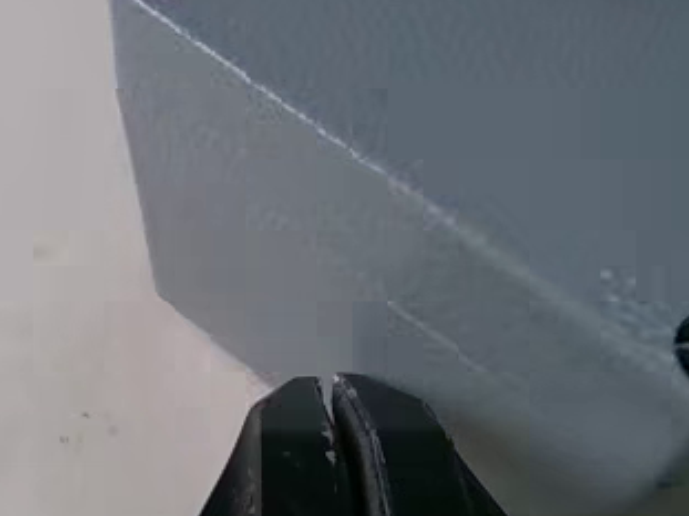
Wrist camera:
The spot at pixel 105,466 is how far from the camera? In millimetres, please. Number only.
114
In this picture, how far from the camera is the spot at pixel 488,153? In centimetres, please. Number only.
8.0
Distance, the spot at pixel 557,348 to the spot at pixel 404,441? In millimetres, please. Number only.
15
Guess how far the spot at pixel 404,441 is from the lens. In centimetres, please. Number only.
7.8
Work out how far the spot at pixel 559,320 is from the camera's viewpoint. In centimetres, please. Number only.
7.3
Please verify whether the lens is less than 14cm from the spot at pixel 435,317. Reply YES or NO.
YES
